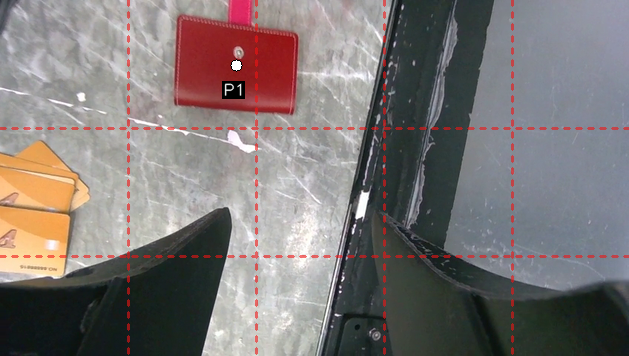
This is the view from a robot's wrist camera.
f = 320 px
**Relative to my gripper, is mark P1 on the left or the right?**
left

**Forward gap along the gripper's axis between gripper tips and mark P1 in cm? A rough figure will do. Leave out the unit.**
17

